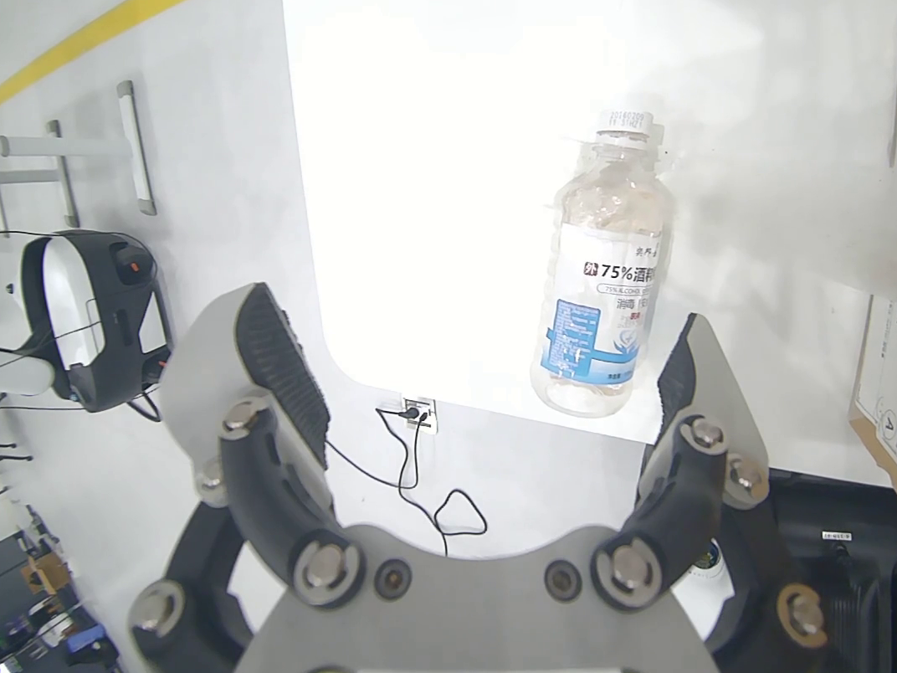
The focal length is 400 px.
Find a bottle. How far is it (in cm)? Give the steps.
Pixel: (613, 212)
Opposite edges: (578, 415), (629, 110)
Apparent size = √((629 - 578)² + (415 - 110)²) = 309 px
Physical size ≈ 17.7 cm
Depth = focal length × physical size / apparent size = 400 × 17.7 / 309 = 22.9 cm
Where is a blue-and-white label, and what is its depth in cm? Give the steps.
Pixel: (606, 274)
Opposite edges: (588, 382), (611, 232)
Apparent size = √((611 - 588)² + (382 - 232)²) = 152 px
Physical size ≈ 8.7 cm
Depth = focal length × physical size / apparent size = 400 × 8.7 / 152 = 22.9 cm
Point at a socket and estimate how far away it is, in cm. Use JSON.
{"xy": [427, 423], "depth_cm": 114.3}
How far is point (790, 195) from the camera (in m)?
0.224
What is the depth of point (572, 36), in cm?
24.8
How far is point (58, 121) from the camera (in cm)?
161.9
